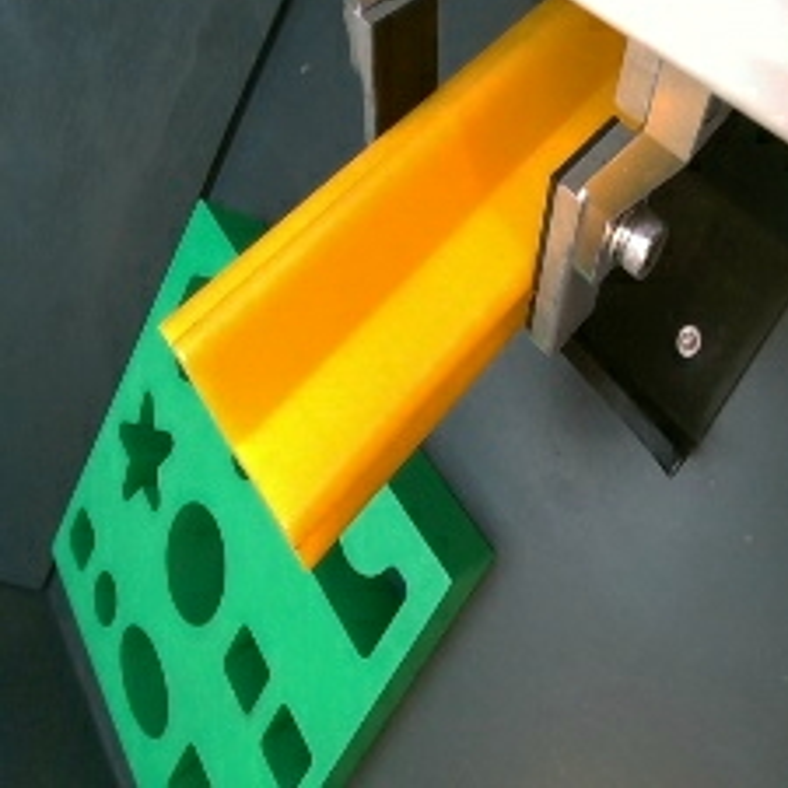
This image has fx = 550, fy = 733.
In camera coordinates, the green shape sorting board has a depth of 30.3 centimetres.
